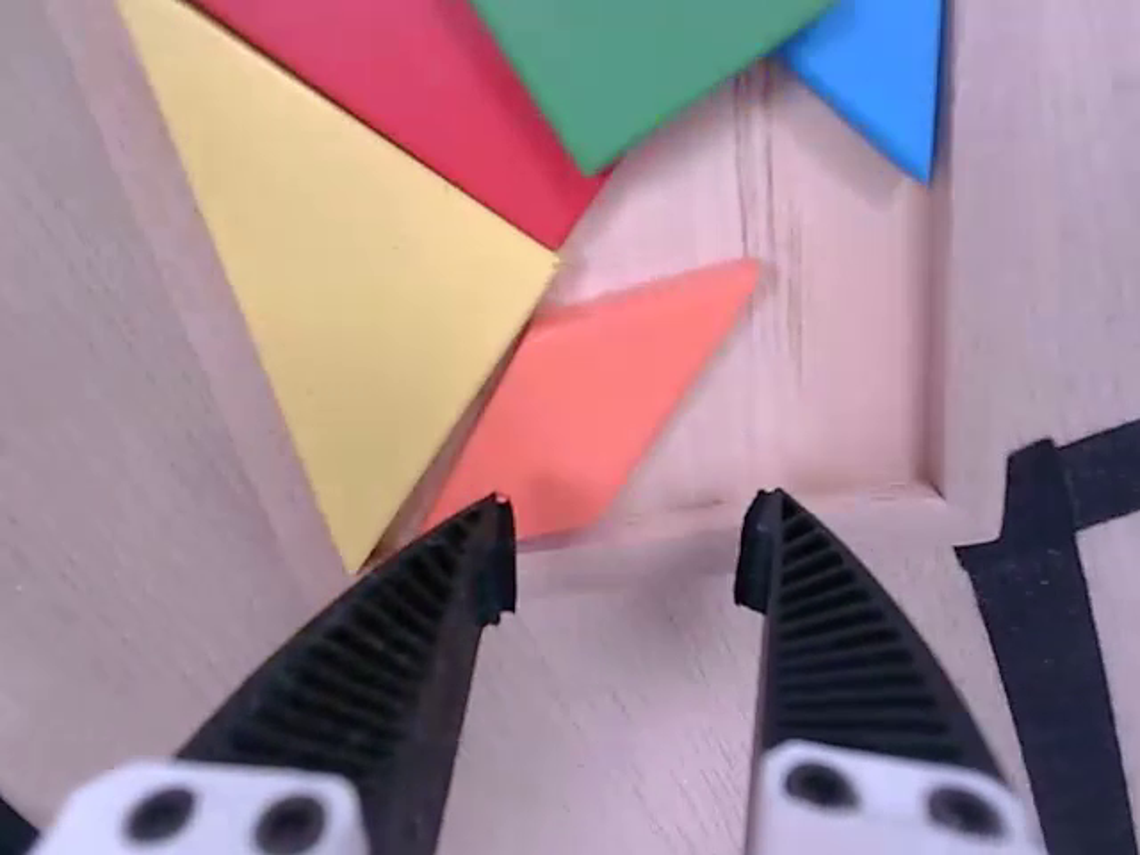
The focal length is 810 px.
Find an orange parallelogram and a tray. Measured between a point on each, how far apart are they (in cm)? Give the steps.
Orange parallelogram: at (597, 401), depth: about 12.7 cm
Tray: at (839, 355), depth: about 12.8 cm
Difference in the image plane: about 3.9 cm
Depth difference = 12.8 - 12.7 = 0.1 cm
Straight-line distance = sqrt(difference in the image plane^2 + depth difference^2) = sqrt(3.9^2 + 0.1^2) = 3.9 cm
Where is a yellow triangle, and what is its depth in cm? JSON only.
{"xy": [339, 269], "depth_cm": 11.8}
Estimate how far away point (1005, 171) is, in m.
0.115
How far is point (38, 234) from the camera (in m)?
0.121
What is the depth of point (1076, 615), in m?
0.151
